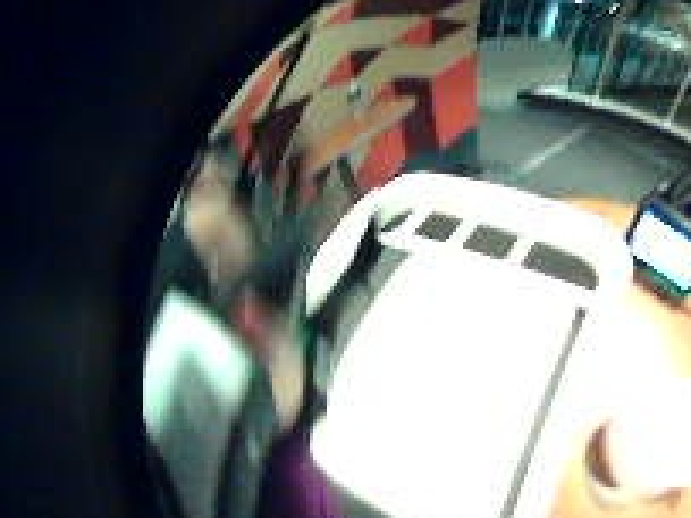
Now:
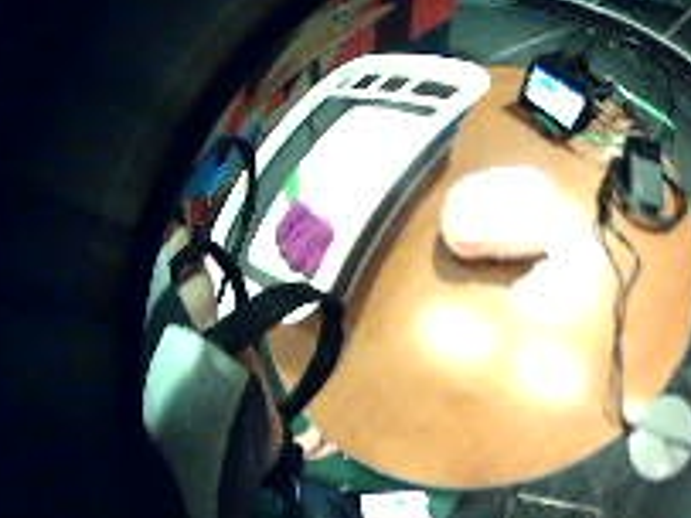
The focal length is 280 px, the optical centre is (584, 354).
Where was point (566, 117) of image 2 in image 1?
[688, 278]
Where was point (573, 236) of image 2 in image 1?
out of view
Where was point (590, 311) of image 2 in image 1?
out of view
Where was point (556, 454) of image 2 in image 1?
out of view
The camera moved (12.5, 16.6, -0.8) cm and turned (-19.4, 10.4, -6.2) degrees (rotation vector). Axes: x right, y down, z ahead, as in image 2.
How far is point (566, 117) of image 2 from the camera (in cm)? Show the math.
In image 1: (688, 278)
Lens distortion: too large to triangulate
Depth by eye ~ 35.1 cm
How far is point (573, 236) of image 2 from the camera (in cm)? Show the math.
In image 1: out of view, so can't triangulate
Depth by eye ~ 38.7 cm
